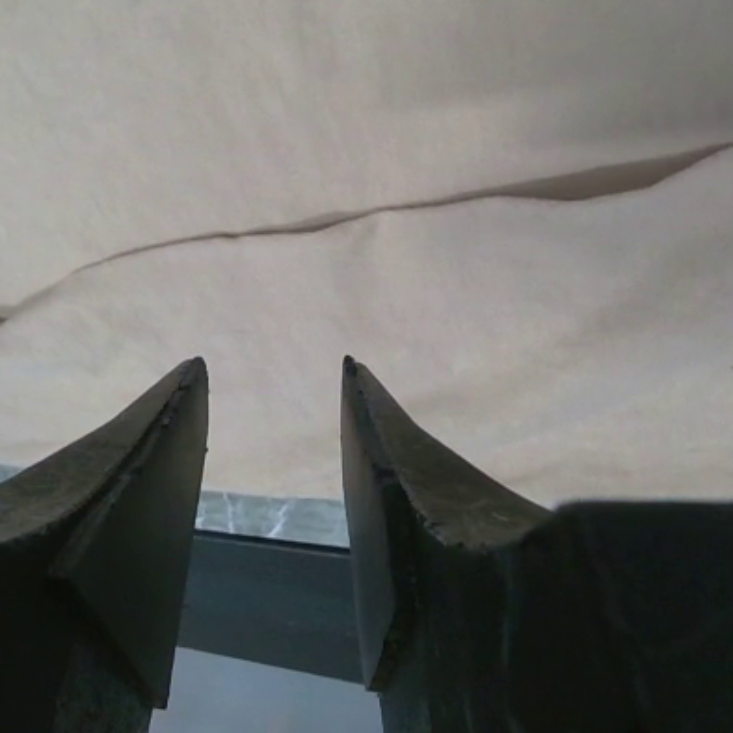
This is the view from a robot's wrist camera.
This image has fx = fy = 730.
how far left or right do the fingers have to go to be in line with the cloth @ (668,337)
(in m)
Right: 0.107 meters.

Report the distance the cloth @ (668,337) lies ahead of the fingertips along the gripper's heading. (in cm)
Approximately 3.7 centimeters.

